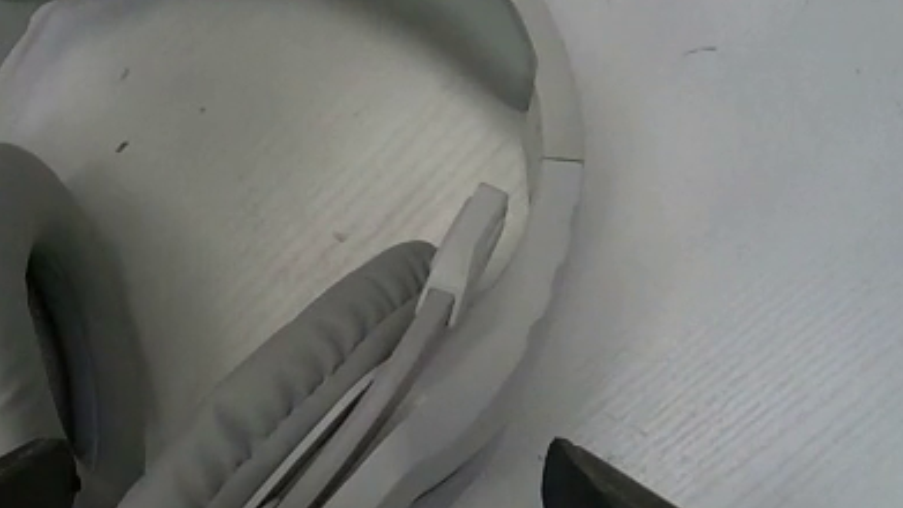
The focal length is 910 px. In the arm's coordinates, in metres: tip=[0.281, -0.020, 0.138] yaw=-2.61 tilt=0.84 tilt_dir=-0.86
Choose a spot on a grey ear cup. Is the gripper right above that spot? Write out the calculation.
Grey ear cup: pixel (264, 409)
Going straight down, the gripper lands at: (344, 440)
Error right in the picture ~ -0.017 m
Error up in the picture ~ 0.005 m
Picture right, in the arm's axes = (cos(yaw), sin(yaw)) = (cos(-2.61), sin(-2.61)) = (-0.862, -0.507)
Picture up, in the arm's axes = (-sin(yaw), cos(yaw)) = (0.507, -0.862)
Move = error right * picture right + error up * picture up = -0.017 * (-0.862, -0.507) + 0.005 * (0.507, -0.862) = (0.017, 0.004) m
Target = tip + move = (0.281, -0.020) + (0.017, 0.004) = (0.298, -0.016) m
Length of the move = sqrt(0.017**2 + 0.004**2) = 0.017 m
Lined up (within 0.02 m)? 0.017 < 0.02, so yes
